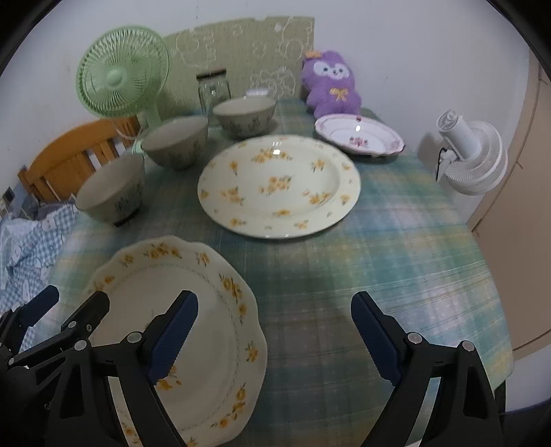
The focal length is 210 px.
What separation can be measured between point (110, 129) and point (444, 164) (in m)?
1.10

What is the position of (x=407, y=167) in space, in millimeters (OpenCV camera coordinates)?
(245, -125, 319)

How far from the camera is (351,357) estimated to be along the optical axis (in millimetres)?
153

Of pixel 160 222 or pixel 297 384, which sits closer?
pixel 297 384

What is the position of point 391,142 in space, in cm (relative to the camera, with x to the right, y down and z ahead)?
(22.8, -18.3, 33.9)

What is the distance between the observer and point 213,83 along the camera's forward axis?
14.38 inches

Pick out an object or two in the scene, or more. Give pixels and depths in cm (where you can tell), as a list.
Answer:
- white clip fan (468, 155)
- glass jar (212, 91)
- green fan (121, 79)
- round yellow-flowered plate (279, 186): 28.3 cm
- small pink-rimmed plate (358, 136): 37.7 cm
- purple plush toy (332, 83): 38.1 cm

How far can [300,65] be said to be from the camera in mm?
438

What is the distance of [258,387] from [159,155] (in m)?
0.32

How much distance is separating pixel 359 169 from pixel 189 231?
271 mm

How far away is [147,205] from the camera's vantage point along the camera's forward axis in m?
0.29

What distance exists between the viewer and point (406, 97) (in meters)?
0.48

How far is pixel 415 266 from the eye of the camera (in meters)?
0.20

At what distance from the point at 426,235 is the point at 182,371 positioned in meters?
0.31

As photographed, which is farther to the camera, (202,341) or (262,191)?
(262,191)

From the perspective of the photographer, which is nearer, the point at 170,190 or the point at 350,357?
the point at 350,357

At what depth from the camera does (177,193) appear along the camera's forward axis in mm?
299

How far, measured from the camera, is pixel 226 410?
0.11 meters
